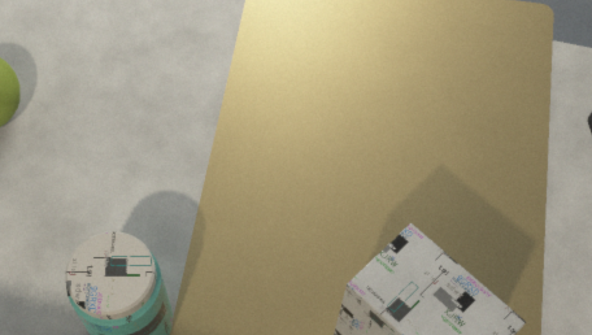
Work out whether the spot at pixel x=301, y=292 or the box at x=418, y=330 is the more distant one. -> I'd go with the spot at pixel x=301, y=292.
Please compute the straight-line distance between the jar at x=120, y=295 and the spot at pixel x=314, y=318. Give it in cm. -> ~19.4 cm
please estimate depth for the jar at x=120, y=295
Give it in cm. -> Approximately 61.0 cm.
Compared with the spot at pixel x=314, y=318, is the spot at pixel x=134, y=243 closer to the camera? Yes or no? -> Yes.
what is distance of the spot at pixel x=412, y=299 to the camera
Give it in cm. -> Roughly 56.2 cm from the viewpoint.
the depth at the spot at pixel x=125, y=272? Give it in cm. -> The camera is 61.9 cm from the spot at pixel x=125, y=272.
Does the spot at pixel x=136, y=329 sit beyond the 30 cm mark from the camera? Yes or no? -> Yes.
